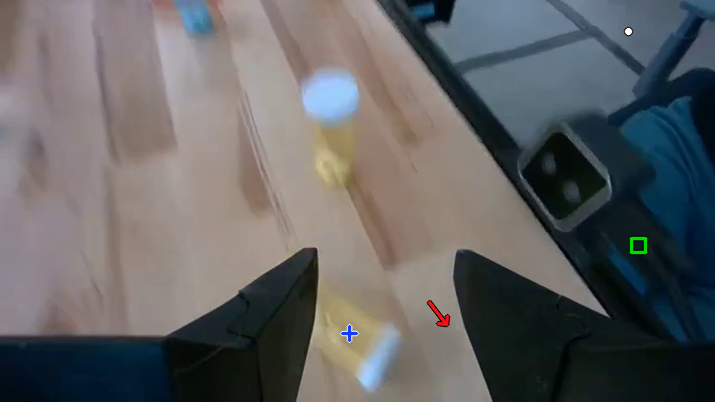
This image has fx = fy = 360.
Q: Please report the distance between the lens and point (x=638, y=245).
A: 6.5 inches.
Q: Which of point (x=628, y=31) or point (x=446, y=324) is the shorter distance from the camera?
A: Point (x=446, y=324).
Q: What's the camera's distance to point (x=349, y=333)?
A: 6.8 inches.
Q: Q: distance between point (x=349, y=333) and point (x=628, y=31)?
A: 85.0 inches.
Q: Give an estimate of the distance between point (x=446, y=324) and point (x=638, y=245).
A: 3.8 inches.
